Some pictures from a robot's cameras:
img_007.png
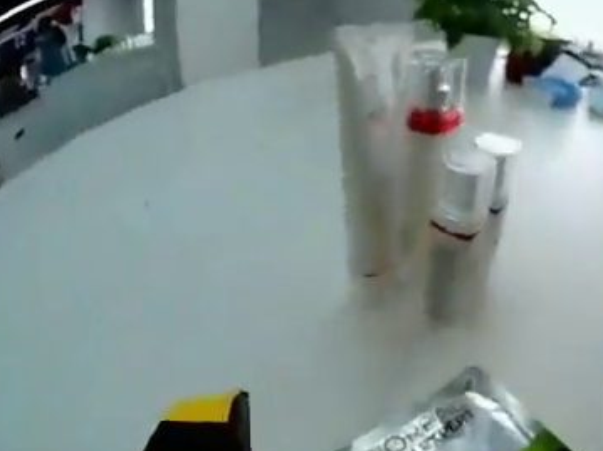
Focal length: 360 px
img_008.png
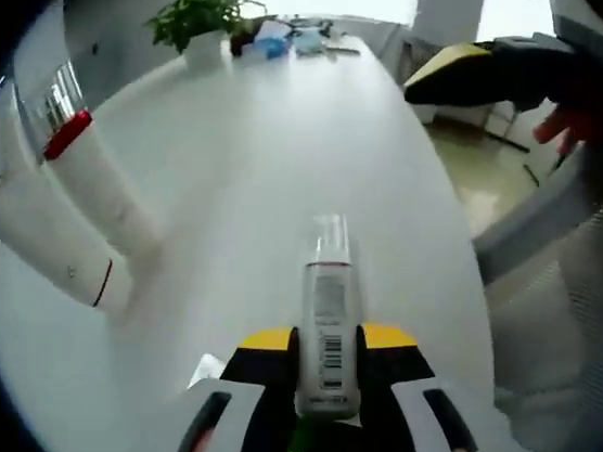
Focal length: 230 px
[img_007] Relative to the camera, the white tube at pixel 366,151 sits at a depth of 7.2 inches.
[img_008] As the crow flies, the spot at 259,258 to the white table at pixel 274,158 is 4.7 inches.
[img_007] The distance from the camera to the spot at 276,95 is 29.8 inches.
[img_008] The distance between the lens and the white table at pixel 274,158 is 9.3 inches.
